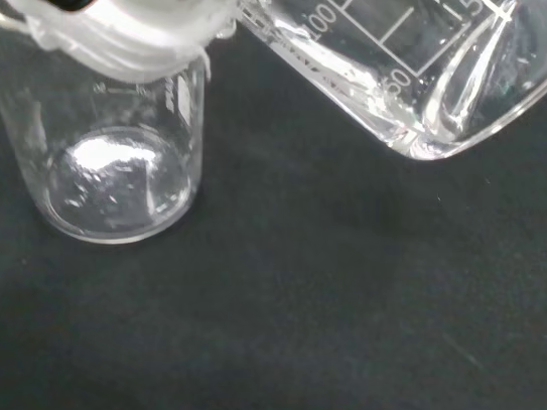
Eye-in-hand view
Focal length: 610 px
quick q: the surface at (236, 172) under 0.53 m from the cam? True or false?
True.
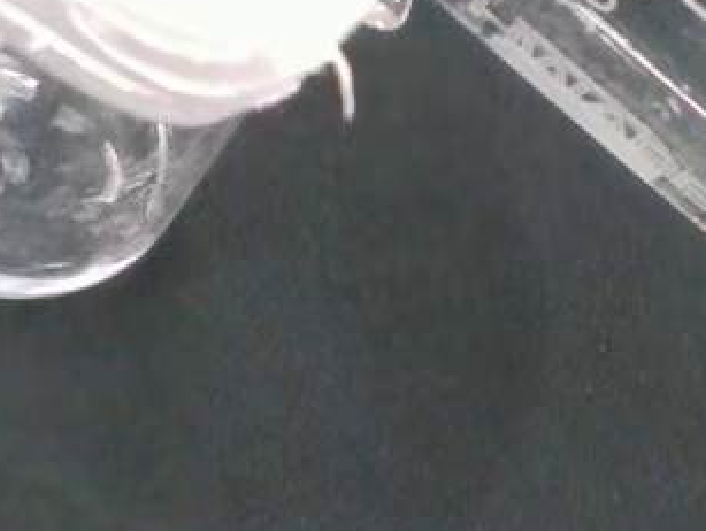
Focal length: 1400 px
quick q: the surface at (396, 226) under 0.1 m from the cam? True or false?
False.
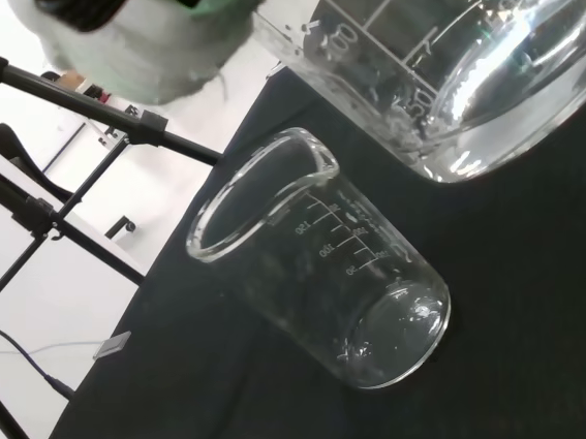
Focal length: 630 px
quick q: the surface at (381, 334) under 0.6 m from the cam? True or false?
True.
